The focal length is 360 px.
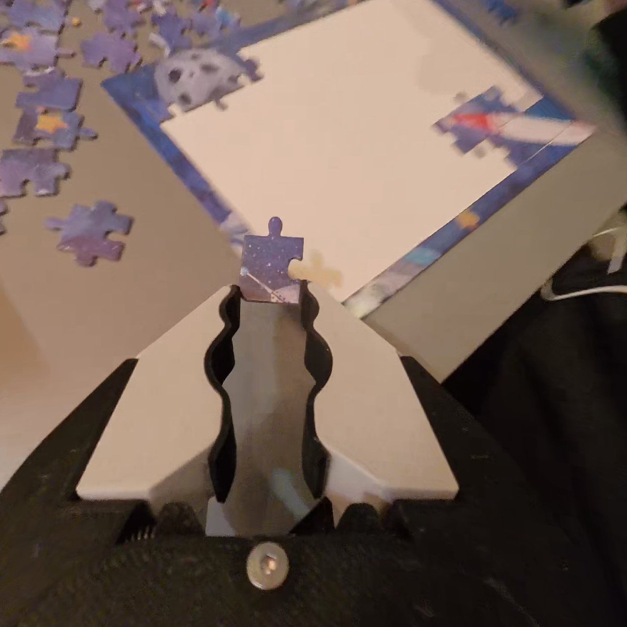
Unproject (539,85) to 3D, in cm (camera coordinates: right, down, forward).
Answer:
(18.2, -18.7, 32.3)

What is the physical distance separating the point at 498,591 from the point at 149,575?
1.94 inches

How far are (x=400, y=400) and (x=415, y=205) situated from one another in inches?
7.26

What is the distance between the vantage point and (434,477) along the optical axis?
2.69 inches

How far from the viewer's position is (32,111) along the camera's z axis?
0.192 m

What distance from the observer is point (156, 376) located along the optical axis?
84 millimetres

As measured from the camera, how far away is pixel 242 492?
0.152 metres

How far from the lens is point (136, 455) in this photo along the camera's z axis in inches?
2.55

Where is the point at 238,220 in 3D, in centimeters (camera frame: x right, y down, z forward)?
(-4.5, -5.3, 20.2)

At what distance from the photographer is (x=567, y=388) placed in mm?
207

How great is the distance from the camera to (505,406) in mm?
208

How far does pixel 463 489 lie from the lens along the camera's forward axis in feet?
0.219

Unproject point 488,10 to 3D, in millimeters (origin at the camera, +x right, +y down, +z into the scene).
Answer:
(152, -271, 349)

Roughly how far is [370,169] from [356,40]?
126mm

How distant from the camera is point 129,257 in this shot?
0.177 m
